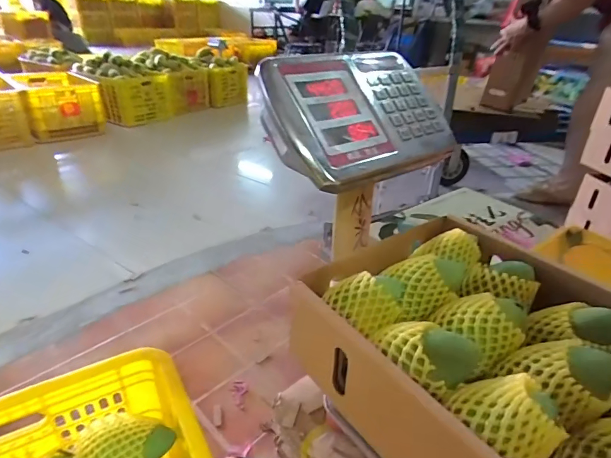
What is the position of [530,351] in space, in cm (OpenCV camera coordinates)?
(20.5, 11.2, 35.7)

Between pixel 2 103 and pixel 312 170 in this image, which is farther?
pixel 2 103

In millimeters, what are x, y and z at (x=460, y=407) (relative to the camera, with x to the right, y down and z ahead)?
(127, 146, 320)

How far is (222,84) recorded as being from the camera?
8.934 feet

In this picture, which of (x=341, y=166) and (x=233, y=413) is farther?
(x=233, y=413)

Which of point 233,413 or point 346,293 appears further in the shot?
point 233,413

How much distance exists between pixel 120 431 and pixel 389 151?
474 mm

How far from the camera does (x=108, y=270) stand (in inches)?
48.89

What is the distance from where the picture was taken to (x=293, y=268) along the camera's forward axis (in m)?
1.226

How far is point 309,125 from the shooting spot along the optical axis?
1.338 ft

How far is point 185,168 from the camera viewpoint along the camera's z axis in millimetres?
1527

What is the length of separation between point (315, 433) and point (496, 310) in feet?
0.866

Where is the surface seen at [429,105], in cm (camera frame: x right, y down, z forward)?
(16.0, -15.9, 50.4)

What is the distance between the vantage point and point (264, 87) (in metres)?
0.400

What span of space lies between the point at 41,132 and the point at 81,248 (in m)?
1.155

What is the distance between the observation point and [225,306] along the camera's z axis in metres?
1.074

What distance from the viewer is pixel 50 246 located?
1.310 metres

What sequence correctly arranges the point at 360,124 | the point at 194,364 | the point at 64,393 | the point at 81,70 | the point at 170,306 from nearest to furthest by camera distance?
the point at 360,124 < the point at 64,393 < the point at 194,364 < the point at 170,306 < the point at 81,70

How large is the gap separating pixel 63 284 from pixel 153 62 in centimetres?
186.9

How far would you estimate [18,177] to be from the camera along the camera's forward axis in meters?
2.100

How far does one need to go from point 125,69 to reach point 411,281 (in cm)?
256.5

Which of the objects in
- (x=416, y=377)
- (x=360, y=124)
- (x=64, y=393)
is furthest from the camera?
(x=64, y=393)

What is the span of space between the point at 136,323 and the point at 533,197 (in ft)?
5.450
